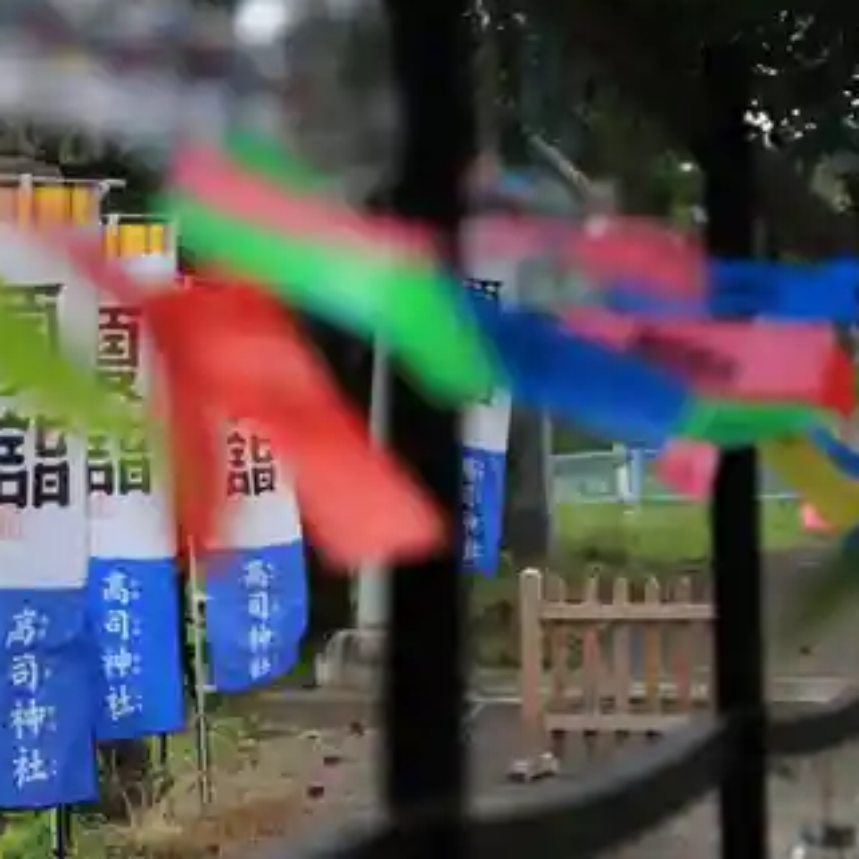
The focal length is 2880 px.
A straight line from the blue streamer seen at 761,293 to the spot at 260,402 would be 0.80 m long.
The pink streamer seen at 734,357 has a depth from the camera of 2.64 m.
The estimated depth of the blue streamer seen at 761,293 from the camera is 2.77 m.
A string stretched from the pink streamer seen at 734,357 to the spot at 185,129 would measure 0.71 m.
The depth of the spot at 715,378 is 2.61 m.
From the camera's viewpoint, the farther of the spot at 185,129 and the spot at 643,386 is the spot at 643,386.
